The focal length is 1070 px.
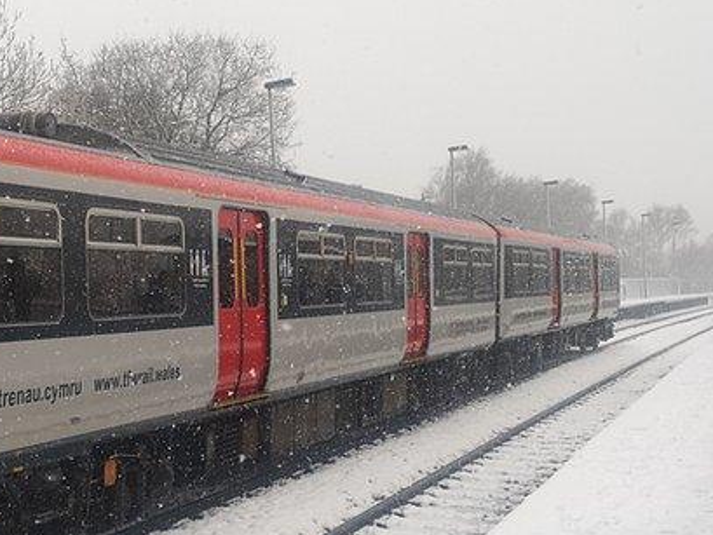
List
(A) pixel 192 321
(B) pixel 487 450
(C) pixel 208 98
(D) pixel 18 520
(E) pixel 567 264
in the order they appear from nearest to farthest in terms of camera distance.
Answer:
(D) pixel 18 520 → (A) pixel 192 321 → (B) pixel 487 450 → (E) pixel 567 264 → (C) pixel 208 98

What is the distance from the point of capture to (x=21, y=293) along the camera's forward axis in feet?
22.1

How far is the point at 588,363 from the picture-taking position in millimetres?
23990

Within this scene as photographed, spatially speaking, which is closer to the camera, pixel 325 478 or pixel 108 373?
pixel 108 373

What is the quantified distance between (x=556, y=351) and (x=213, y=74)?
20137 millimetres

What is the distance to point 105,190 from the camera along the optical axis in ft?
25.5

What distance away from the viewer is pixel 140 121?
3753cm

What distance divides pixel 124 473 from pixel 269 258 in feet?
9.81

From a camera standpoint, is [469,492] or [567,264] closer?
[469,492]

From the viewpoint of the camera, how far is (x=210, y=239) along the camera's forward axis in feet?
30.8

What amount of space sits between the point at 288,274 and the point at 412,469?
2331 mm

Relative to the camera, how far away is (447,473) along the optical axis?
10.4 metres

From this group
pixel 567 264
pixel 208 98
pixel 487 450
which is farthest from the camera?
pixel 208 98

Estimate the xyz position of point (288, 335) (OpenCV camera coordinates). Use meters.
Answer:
(-0.70, 0.69, 10.77)

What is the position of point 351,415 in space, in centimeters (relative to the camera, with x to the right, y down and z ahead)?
(-8, 181, 1299)

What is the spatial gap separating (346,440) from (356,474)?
2.45 metres

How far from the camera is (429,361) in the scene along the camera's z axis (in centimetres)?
1547

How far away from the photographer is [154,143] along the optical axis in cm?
985

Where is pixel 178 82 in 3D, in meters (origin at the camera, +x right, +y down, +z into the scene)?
(-6.54, -6.75, 38.87)

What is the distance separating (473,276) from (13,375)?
11.4m

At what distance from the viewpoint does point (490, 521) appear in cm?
850

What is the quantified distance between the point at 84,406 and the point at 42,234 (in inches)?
51.0

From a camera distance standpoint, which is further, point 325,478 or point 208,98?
point 208,98
